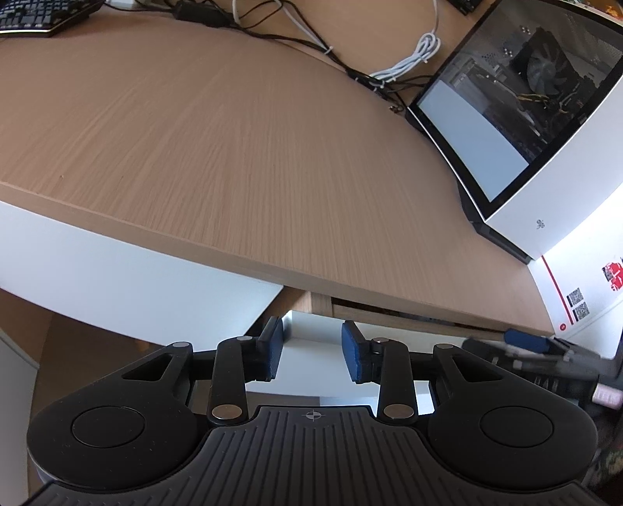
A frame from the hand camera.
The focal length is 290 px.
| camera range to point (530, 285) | 0.35 metres |
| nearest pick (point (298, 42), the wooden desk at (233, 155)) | The wooden desk at (233, 155) |
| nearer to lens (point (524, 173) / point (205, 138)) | Point (205, 138) |
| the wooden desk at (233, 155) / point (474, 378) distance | 0.18 metres |
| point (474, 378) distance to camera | 0.07 metres |
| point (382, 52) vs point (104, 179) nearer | Point (104, 179) |
